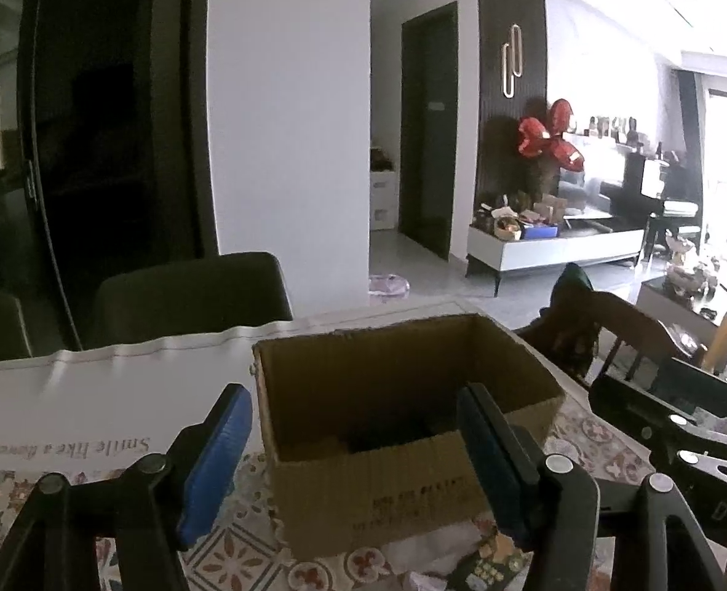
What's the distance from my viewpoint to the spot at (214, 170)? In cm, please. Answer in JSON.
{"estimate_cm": 117.9}
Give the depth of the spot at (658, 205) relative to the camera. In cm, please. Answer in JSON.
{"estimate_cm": 270.5}
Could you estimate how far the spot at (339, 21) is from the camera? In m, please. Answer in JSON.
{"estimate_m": 1.099}
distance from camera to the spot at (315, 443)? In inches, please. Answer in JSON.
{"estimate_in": 15.2}
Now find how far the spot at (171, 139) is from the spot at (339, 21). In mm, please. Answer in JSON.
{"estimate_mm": 759}
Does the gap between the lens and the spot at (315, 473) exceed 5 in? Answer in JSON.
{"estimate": true}
